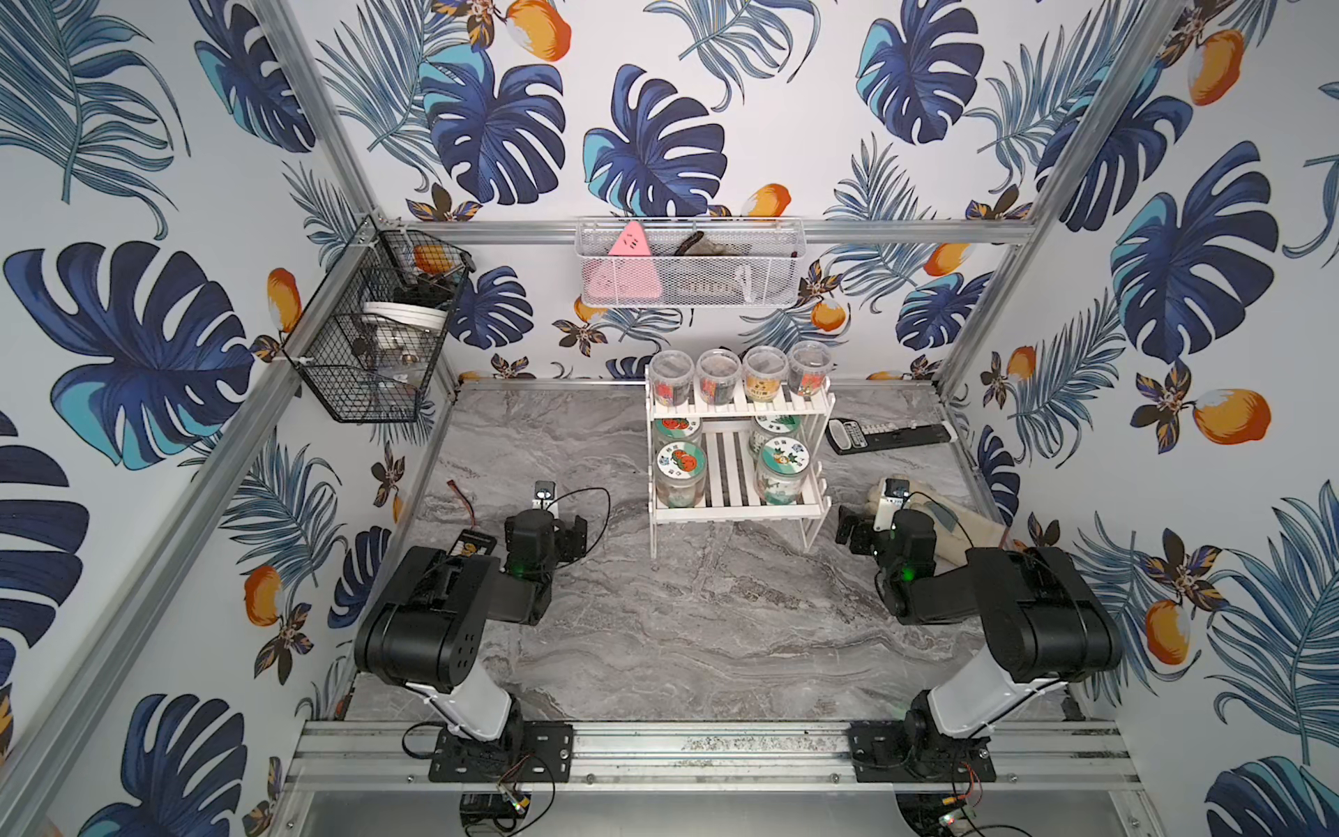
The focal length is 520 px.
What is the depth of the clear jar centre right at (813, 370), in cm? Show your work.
True size ≈ 9.5 cm
Endpoints: (813, 340), (813, 400)
Apparent size = 400 - 340 = 60 px
Depth = focal length × true size / apparent size = 520 × 9.5 / 60 = 82.3 cm
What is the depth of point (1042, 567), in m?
0.557
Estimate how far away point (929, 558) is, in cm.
75.3
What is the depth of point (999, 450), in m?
1.084
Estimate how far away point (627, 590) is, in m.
0.925
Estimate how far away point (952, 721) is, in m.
0.626
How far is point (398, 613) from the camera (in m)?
0.491
